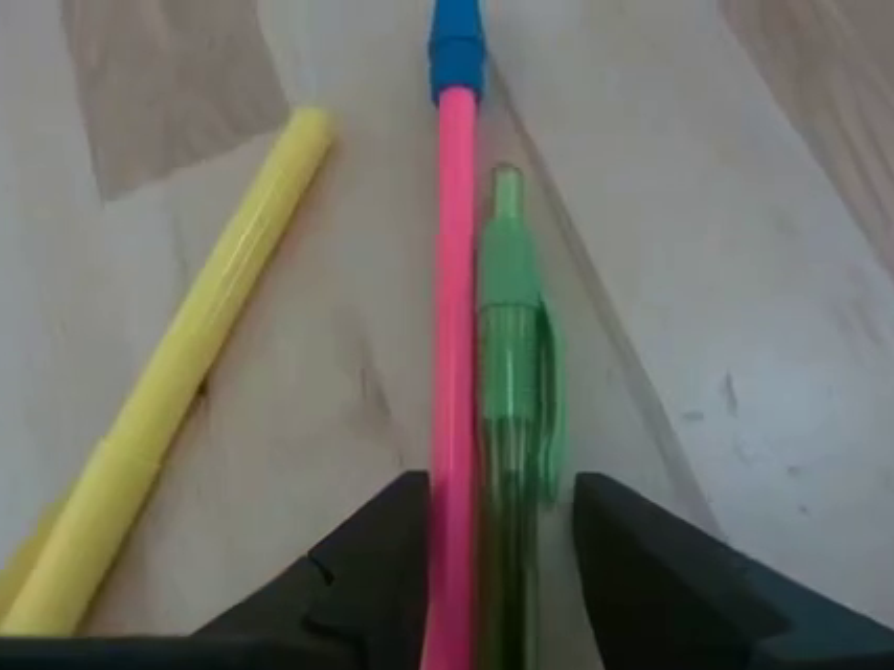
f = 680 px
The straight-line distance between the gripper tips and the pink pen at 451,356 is 1 inch.
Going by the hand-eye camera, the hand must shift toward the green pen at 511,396 up.
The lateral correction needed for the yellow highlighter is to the left.
